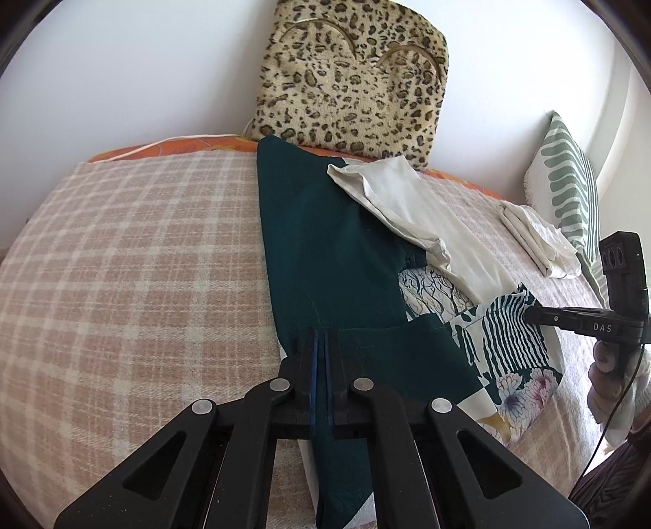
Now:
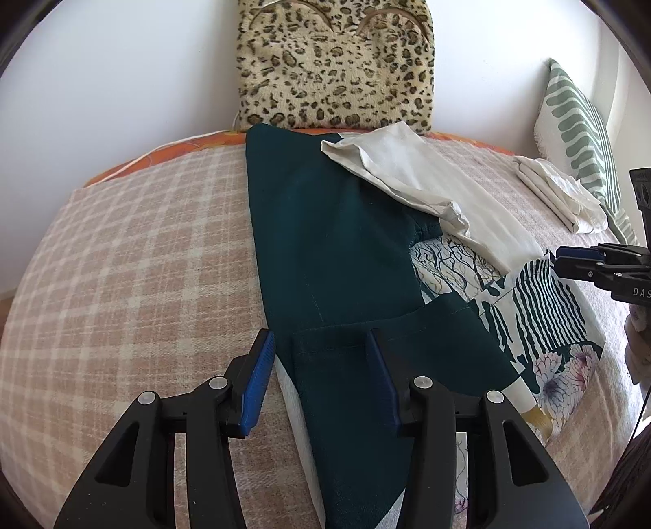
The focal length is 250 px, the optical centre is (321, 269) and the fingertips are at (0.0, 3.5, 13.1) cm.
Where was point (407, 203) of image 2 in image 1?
[399, 234]
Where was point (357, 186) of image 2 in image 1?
[357, 212]
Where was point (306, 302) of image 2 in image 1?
[309, 308]
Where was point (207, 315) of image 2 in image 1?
[217, 308]
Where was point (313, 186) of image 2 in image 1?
[319, 207]
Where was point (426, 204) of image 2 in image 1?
[416, 237]
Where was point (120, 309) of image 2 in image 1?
[126, 290]
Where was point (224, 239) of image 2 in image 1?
[235, 241]
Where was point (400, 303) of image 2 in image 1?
[386, 318]
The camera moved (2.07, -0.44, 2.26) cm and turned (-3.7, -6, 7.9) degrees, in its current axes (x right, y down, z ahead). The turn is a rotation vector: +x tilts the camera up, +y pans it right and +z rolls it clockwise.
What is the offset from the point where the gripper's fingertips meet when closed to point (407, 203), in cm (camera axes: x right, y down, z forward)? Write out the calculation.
Same point in image 1: (399, 234)
Lens distortion: too large to triangulate
Depth ≈ 19.0 cm
Right of the camera ≈ 7.0 cm
Down from the camera ≈ -5.4 cm
Offset = (right, down, depth) − fingertips = (7.0, -5.4, 19.0) − (0.0, 3.5, 13.1) = (7.0, -8.9, 5.9) cm
Between the fingers? no
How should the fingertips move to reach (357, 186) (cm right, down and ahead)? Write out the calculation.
Same point in image 1: (357, 212)
Lens distortion: small
Corrected for the turn = (357, 212) rotated by (3.7, 6, -7.9) degrees = (375, 187)
Parallax in x = 375 − 357 = 18 px
Pixels from centre = 375 − 321 = 54 px
Depth = (focal length × move right − pixels from centre × move ahead) ÷ parallax = (250 × 2.07 − 54 × 2.26) ÷ 18 = (517.5 − 122.04) ÷ 18 = 395.46 ÷ 18 = 22.0 cm
Right of the camera ≈ 3.3 cm
Down from the camera ≈ -7.6 cm
Offset = (right, down, depth) − fingertips = (3.3, -7.6, 22.0) − (0.0, 3.5, 13.1) = (3.3, -11.1, 8.9) cm
Between the fingers? no
